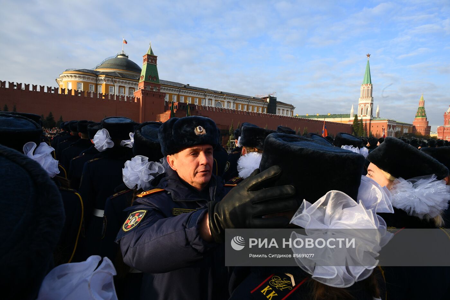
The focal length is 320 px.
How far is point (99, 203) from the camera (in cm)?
171.6
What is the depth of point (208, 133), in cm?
110.8
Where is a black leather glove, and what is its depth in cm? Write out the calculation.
Position in the image: (252, 204)
Endpoints: (210, 223), (292, 186)
Apparent span = sqrt((292 - 210)**2 + (223 - 186)**2) = 90 px
Actual span ~ 19.0 cm
Depth = focal length * actual span / apparent span = 320 * 19.0 / 90 = 67.6 cm
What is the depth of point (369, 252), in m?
0.630
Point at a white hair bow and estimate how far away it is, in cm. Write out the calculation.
Position in the image: (42, 157)
Endpoints: (26, 142), (59, 173)
Apparent span = sqrt((59 - 26)**2 + (173 - 142)**2) = 45 px
Actual span ~ 16.9 cm
Depth = focal length * actual span / apparent span = 320 * 16.9 / 45 = 120.2 cm
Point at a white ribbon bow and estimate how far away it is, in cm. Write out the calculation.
Position in the image: (344, 227)
Endpoints: (316, 279), (374, 182)
Apparent span = sqrt((374 - 316)**2 + (279 - 182)**2) = 113 px
Actual span ~ 22.4 cm
Depth = focal length * actual span / apparent span = 320 * 22.4 / 113 = 63.4 cm
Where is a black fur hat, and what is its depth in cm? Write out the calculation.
Position in the image: (312, 166)
Endpoints: (264, 151), (360, 180)
Apparent span = sqrt((360 - 264)**2 + (180 - 151)**2) = 100 px
Actual span ~ 21.0 cm
Depth = focal length * actual span / apparent span = 320 * 21.0 / 100 = 67.2 cm
